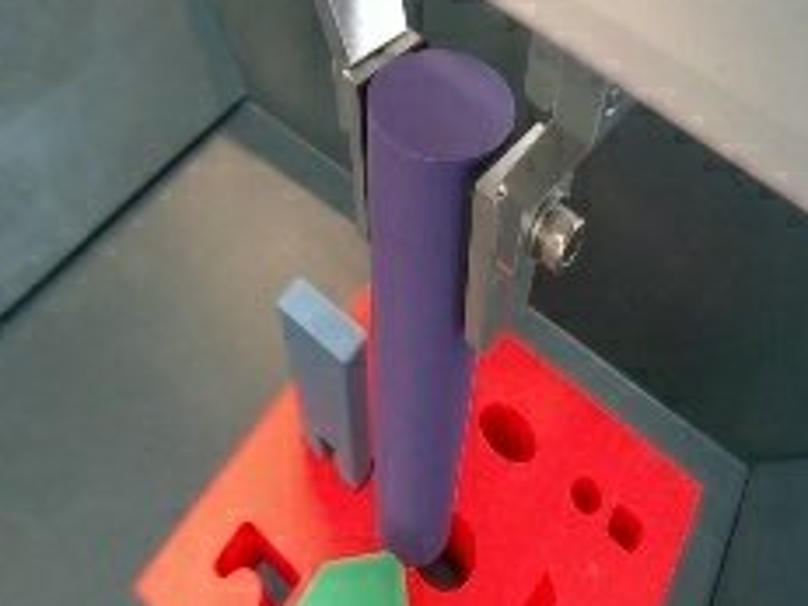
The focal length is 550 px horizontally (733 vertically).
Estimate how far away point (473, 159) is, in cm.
11.1
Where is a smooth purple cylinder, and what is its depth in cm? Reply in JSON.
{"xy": [435, 117], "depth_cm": 11.6}
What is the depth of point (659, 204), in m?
0.347
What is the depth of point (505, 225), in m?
0.110
